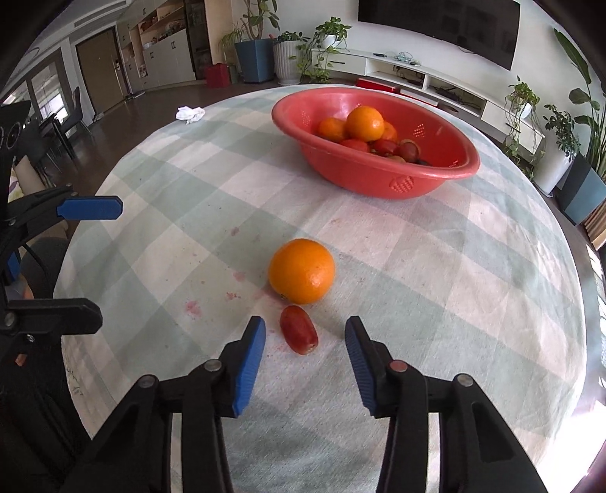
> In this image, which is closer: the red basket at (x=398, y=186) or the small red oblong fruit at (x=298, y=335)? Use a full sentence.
Of the red basket at (x=398, y=186) and the small red oblong fruit at (x=298, y=335), nearest the camera position is the small red oblong fruit.
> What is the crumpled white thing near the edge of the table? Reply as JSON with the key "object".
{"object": "tissue"}
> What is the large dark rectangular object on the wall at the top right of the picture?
It is a flat-screen television.
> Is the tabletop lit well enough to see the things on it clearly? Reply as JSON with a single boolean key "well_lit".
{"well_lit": true}
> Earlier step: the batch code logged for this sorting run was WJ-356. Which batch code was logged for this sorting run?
WJ-356
